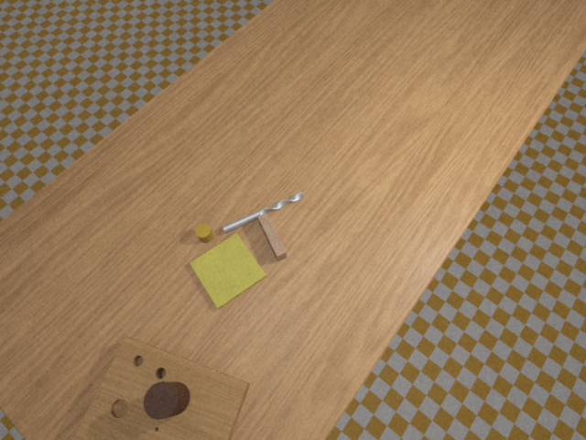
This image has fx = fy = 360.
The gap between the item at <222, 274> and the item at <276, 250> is 2.4 cm.
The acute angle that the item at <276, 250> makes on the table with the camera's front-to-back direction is 24°.
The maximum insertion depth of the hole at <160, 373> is 2.3 cm.
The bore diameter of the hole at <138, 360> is 1.2 cm.
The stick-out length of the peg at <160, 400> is 4.7 cm.
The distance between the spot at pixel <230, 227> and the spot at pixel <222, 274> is 6.7 cm.
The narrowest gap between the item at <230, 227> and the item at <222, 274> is 0.7 cm.
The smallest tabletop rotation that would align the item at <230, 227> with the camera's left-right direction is 26°.
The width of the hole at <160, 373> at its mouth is 1.2 cm.
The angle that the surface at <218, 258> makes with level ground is 0°.
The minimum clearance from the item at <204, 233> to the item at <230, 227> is 1.4 cm.
